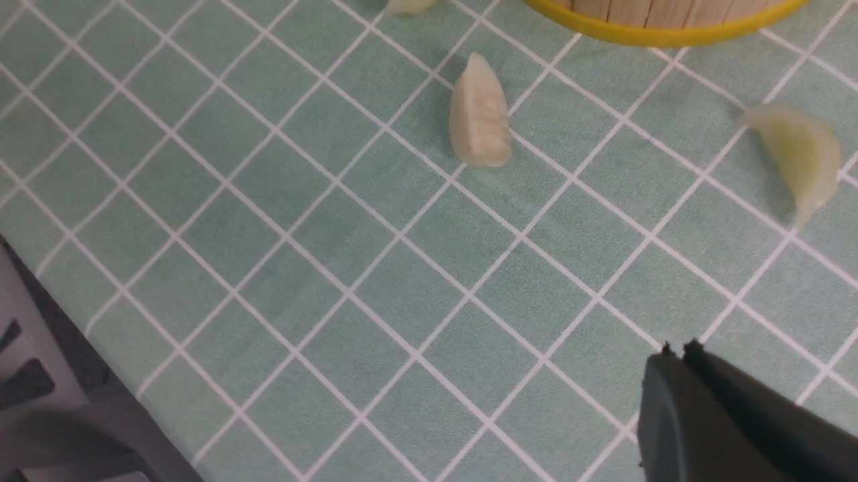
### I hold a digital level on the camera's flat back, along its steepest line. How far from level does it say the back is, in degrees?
16

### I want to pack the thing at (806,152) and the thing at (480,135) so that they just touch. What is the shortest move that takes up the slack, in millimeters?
111

